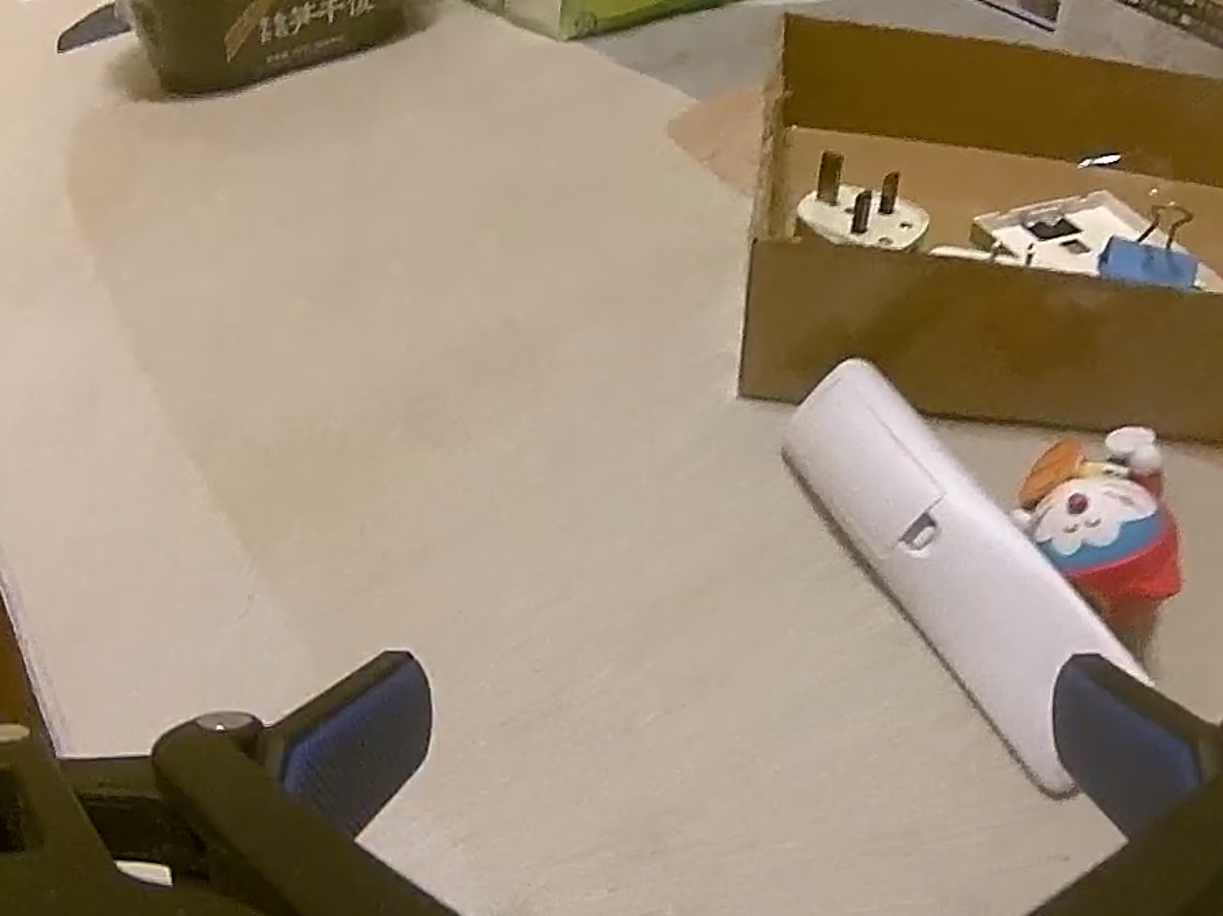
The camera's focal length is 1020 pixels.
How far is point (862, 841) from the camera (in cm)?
23.1
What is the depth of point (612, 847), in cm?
22.6
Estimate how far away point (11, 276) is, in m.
0.381
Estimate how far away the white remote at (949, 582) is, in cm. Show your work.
Actual span ≈ 4.0 cm
Edges: (907, 616), (1019, 528)
Span in pixels = √((1019 - 907)² + (616 - 528)²) = 142 px
Depth = focal length × actual span / span in pixels = 1020 × 4.0 / 142 = 28.7 cm
